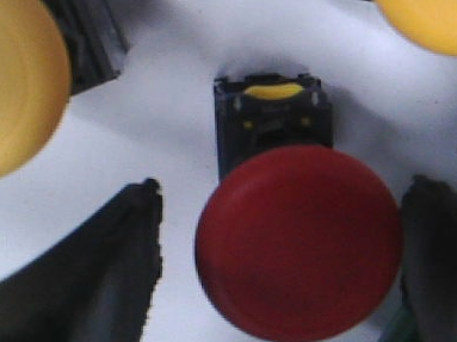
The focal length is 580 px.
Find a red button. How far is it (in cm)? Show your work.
Location: (300, 235)
Edge pixels: (196, 244), (401, 244)
Size in pixels = 401 - 196 = 205 px
True size ≈ 3.8 cm
Depth = focal length · true size / size in pixels = 580 · 3.8 / 205 = 10.8 cm
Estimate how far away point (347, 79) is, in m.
0.178
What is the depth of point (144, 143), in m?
0.175
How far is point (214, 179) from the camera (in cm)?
18.0
